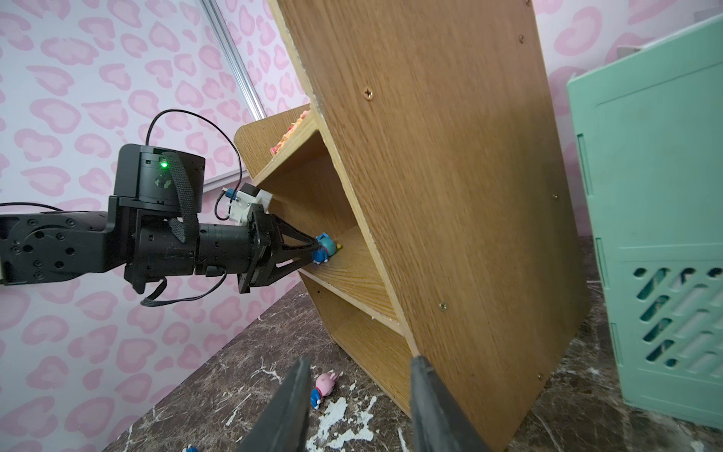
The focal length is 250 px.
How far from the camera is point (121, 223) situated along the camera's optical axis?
0.25m

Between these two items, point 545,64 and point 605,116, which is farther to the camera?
point 545,64

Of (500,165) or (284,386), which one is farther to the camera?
(500,165)

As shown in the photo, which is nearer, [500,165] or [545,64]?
[500,165]

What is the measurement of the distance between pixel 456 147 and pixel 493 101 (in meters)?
0.07

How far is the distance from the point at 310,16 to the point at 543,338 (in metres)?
0.34

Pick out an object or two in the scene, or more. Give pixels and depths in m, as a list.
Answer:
- pink figurine (324, 381): 0.385 m

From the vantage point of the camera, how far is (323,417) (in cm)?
36.0

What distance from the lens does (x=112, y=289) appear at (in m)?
0.58

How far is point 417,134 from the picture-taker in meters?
0.18

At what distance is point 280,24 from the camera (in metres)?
0.14

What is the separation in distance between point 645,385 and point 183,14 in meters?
1.19

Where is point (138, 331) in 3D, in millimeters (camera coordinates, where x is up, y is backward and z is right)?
(-234, -608, -533)

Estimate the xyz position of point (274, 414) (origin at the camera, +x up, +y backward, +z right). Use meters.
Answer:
(-0.046, -0.067, -0.022)

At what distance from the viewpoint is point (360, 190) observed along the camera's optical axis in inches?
6.12

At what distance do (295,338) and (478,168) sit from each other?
518 millimetres

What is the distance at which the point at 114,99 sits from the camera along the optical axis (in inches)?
24.69

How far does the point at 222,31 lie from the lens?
0.81 meters
